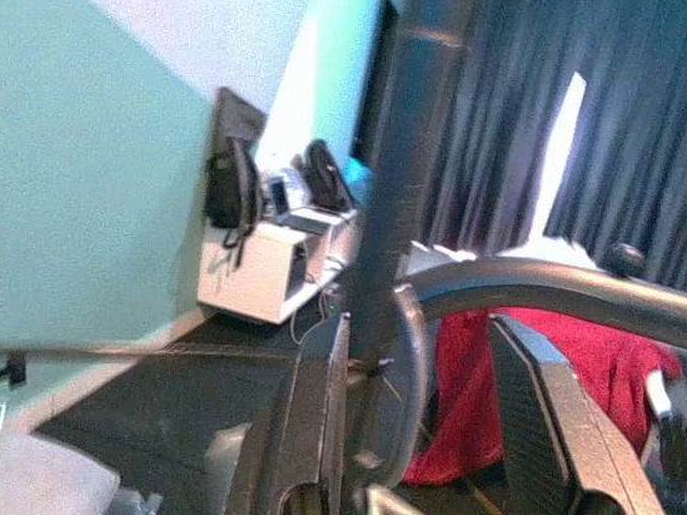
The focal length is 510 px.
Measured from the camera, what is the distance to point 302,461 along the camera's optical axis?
0.069 m

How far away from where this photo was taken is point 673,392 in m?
1.034

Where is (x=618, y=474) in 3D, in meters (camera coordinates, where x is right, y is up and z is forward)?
(0.037, -0.029, 0.066)

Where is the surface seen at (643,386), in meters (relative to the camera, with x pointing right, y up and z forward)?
(0.636, -0.273, 1.035)

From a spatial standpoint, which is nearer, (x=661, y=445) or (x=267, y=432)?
(x=267, y=432)

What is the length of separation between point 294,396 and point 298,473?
0.043 feet

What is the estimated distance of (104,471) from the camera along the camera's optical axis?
749 millimetres

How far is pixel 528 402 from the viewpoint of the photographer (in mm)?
81

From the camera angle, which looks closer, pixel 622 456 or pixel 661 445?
pixel 622 456

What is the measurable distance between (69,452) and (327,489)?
82.0 cm

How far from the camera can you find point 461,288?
0.517ft

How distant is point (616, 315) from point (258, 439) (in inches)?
5.21

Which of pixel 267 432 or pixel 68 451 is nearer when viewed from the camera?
pixel 267 432

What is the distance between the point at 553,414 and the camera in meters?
0.075

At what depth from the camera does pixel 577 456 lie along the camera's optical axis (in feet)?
0.224

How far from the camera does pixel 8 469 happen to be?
0.670 meters
